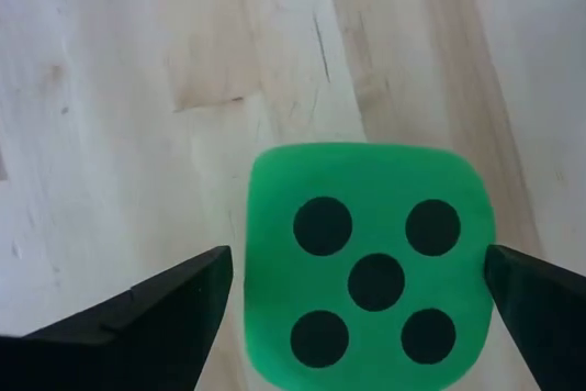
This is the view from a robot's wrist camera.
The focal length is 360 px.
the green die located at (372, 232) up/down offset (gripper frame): 0.4in up
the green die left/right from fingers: 0.1in to the right
